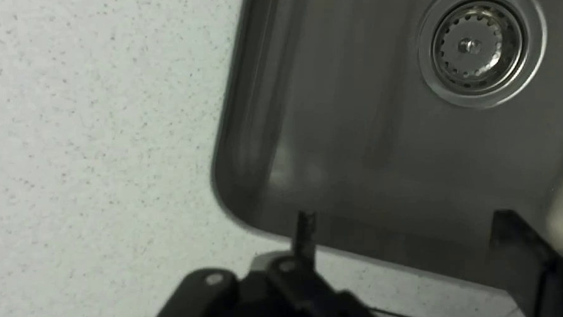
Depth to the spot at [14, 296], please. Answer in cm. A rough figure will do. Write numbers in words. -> Thirty-six centimetres.
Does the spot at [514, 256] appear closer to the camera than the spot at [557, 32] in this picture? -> Yes.
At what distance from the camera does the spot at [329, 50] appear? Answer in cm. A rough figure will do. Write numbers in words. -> Forty-two centimetres.
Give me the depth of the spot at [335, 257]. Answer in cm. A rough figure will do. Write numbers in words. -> Thirty-two centimetres.
